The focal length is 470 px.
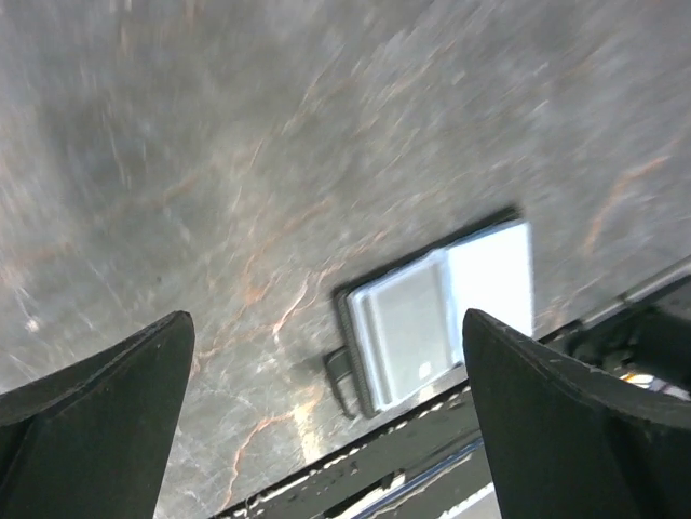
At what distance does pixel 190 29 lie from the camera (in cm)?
20.9

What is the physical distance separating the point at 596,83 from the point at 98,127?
0.34m

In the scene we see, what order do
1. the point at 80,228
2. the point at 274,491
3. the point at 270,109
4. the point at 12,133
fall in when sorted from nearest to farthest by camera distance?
the point at 12,133, the point at 80,228, the point at 270,109, the point at 274,491

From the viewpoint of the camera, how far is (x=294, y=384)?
29.2cm

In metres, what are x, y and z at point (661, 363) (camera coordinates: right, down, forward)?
(0.285, 0.094, 0.426)

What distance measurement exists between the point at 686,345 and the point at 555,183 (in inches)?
7.84

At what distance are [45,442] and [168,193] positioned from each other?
169 mm

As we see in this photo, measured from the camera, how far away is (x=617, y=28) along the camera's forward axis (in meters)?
0.34

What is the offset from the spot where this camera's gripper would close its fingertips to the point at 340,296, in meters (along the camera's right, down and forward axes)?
(0.003, 0.004, 0.141)

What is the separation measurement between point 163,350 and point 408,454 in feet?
0.95

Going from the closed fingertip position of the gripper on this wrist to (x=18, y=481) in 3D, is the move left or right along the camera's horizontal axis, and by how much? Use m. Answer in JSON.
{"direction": "left", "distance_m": 0.041}

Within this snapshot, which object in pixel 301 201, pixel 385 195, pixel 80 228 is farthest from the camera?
pixel 385 195

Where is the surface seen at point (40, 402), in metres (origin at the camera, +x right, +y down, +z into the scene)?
(-0.052, 0.024, 0.077)

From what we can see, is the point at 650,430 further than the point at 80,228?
No

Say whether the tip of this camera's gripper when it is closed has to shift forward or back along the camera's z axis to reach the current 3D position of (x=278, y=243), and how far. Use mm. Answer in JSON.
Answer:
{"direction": "forward", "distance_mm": 111}

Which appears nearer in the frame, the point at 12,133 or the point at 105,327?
the point at 12,133

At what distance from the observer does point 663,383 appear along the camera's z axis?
457 mm

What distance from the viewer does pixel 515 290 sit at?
34.2 cm

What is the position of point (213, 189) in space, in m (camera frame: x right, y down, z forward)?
(-0.067, -0.035, 0.234)

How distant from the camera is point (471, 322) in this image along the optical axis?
0.14 metres

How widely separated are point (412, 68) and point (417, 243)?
0.351ft

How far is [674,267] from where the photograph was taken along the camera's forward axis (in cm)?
48.2

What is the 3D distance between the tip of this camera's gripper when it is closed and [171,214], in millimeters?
119

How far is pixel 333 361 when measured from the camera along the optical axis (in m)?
0.30

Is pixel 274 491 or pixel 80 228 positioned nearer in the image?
pixel 80 228

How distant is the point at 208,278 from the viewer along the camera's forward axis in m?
0.25

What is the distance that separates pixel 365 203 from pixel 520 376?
0.19 metres
